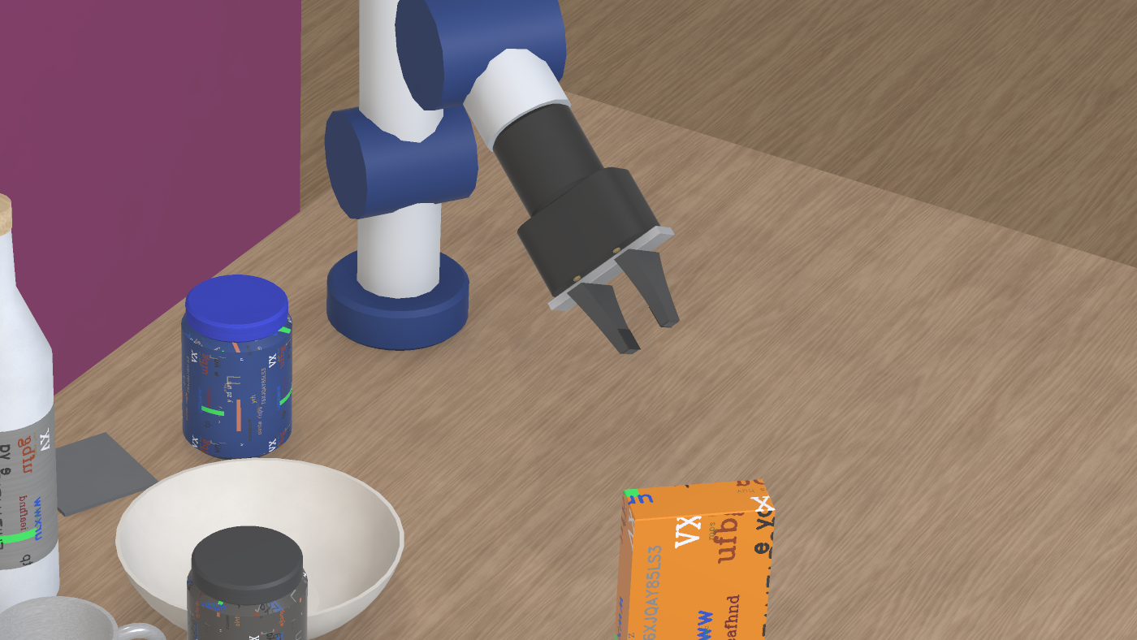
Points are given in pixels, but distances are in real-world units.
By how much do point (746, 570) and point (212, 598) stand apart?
1.135ft

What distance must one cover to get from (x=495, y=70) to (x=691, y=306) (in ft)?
1.579

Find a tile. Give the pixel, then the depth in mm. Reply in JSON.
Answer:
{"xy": [97, 474], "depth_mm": 2800}

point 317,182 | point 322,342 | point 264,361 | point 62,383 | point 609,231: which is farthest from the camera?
point 317,182

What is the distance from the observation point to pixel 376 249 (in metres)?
2.946

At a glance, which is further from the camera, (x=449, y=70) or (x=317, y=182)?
(x=317, y=182)

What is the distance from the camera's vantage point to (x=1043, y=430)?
290.7 centimetres

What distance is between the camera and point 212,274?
160.07 inches

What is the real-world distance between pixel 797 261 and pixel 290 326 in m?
0.485

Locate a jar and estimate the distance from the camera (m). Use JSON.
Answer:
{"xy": [236, 367], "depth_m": 2.780}

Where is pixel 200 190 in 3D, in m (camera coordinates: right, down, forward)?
(-0.374, -0.132, 3.994)

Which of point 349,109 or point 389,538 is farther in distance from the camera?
point 349,109

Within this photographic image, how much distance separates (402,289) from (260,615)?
53.7 centimetres

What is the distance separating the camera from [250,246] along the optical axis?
411.9 centimetres

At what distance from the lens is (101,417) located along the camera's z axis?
2.869 metres

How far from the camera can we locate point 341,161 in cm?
292.3

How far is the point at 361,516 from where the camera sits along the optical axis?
2.706 meters

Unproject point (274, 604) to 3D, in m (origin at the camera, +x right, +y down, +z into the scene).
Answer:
(-0.185, 0.179, 2.473)

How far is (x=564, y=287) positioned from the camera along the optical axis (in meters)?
2.592
